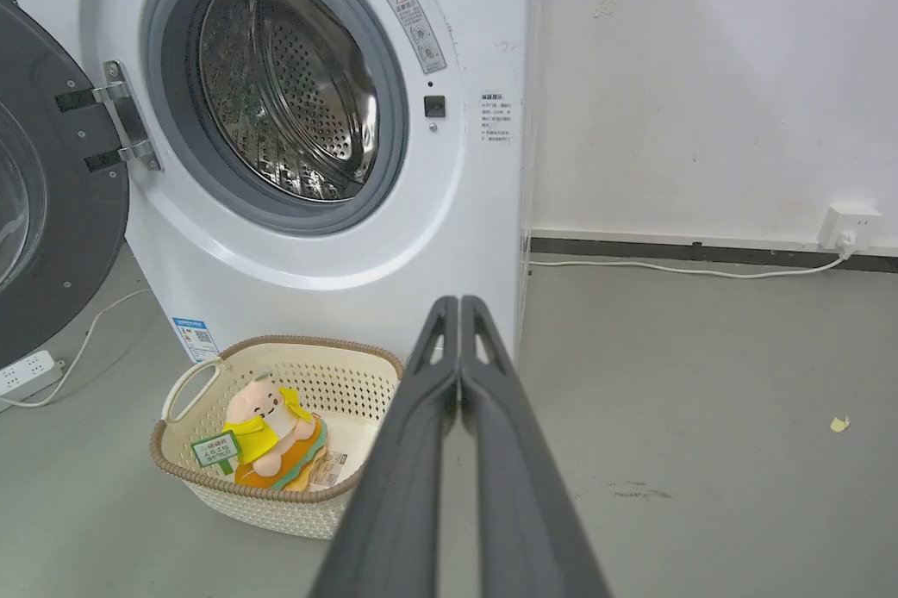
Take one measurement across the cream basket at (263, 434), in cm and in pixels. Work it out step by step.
Actual size ≈ 25.8 cm
Edge pixels: (230, 516), (304, 337)
Size in the image = √((304 − 230)² + (516 − 337)²) = 194 px
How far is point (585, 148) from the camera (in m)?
0.931
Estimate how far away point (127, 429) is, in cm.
72.6
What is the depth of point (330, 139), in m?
0.755
